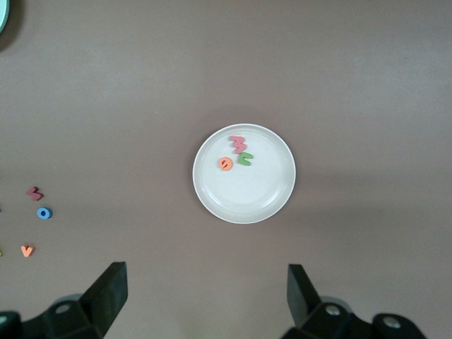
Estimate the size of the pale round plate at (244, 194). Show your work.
Real size ≈ 19.8 cm
Opposite edges: (193, 173), (295, 173)
Size in the image = 295 − 193 = 102 px
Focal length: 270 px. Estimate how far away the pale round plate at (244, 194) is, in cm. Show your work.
Distance = focal length × real size ÷ size in the image = 270 × 19.8 ÷ 102 = 52.4 cm
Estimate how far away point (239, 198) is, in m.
0.56
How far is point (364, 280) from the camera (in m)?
0.59
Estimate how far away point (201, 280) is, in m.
0.60
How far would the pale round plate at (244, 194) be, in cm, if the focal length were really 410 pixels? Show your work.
Distance = focal length × real size ÷ size in the image = 410 × 19.8 ÷ 102 = 79.6 cm
